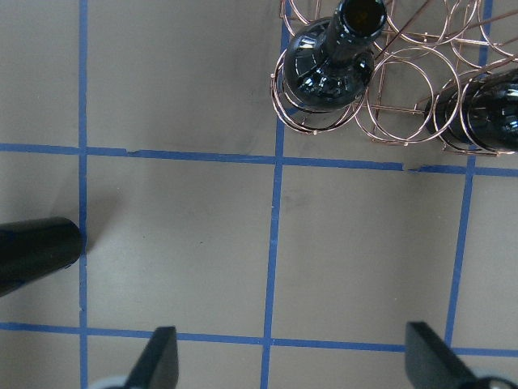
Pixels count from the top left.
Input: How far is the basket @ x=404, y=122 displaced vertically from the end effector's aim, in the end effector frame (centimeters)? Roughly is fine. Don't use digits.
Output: Up: eleven centimetres.
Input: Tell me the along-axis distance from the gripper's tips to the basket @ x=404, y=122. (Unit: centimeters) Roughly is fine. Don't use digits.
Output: Thirty-one centimetres.
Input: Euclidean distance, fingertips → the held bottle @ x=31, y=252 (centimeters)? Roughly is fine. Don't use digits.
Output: Thirty-three centimetres.
